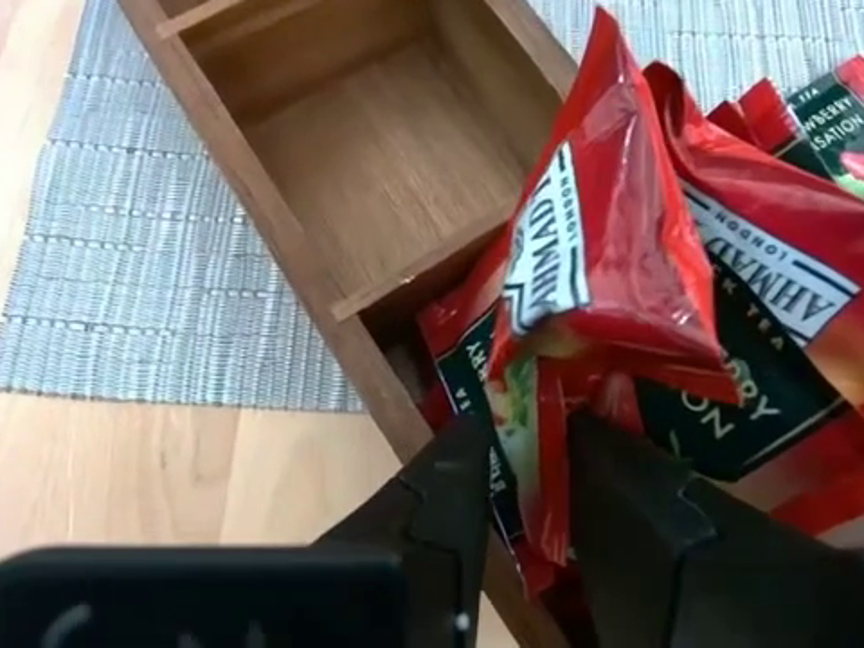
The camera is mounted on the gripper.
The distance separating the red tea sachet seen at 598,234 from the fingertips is 1.7in.
